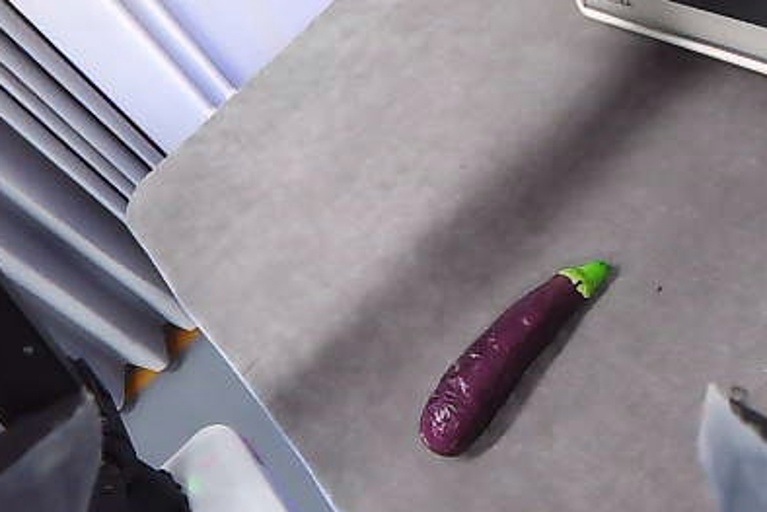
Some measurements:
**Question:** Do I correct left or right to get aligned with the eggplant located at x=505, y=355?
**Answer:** right

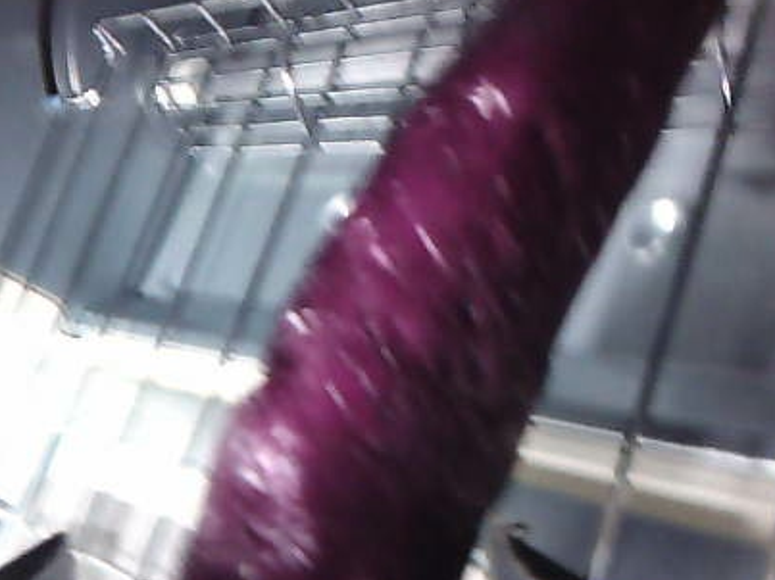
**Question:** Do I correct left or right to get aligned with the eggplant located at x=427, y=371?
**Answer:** right

